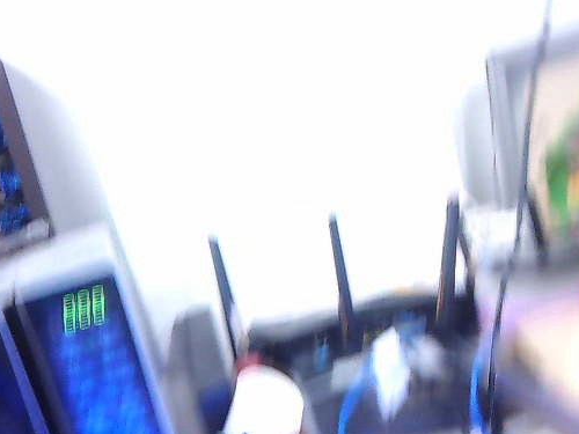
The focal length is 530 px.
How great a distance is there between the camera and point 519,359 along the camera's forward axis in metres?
0.535

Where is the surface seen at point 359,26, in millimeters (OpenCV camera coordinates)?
(117, -319, 899)

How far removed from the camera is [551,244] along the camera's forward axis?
69.0cm

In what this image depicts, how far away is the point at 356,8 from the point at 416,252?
43.4 cm

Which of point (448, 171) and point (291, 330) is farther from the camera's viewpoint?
point (448, 171)

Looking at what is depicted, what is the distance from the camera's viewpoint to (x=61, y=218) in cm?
96.6

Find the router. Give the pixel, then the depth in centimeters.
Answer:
(367,318), 66.9 centimeters

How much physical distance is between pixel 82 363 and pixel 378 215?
24.31 inches

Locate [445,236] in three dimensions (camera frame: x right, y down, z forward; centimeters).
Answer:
(19.6, 2.5, 66.6)

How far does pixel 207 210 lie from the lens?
85.2 centimetres

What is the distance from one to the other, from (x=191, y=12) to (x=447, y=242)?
0.516 meters

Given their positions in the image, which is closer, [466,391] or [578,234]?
[466,391]

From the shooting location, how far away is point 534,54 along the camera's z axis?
0.953m

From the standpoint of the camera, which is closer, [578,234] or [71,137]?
[578,234]

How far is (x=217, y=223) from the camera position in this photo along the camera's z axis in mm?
859

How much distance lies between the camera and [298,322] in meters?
0.673

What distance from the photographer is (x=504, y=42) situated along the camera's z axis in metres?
1.033

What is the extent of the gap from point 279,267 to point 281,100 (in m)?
0.280
